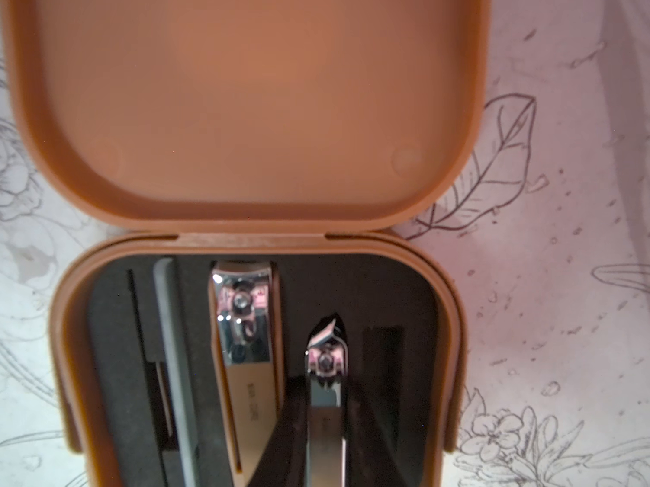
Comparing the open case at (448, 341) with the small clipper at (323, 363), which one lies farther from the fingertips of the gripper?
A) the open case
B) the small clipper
A
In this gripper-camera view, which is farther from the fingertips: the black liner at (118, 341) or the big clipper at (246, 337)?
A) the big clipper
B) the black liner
B
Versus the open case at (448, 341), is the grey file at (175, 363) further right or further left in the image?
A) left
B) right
A
